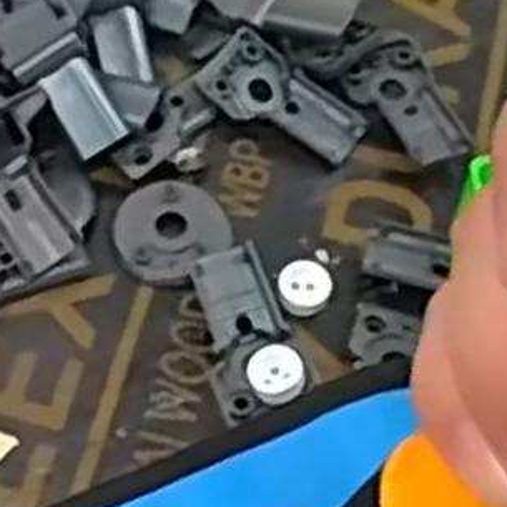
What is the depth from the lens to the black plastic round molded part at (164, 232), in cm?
44.8
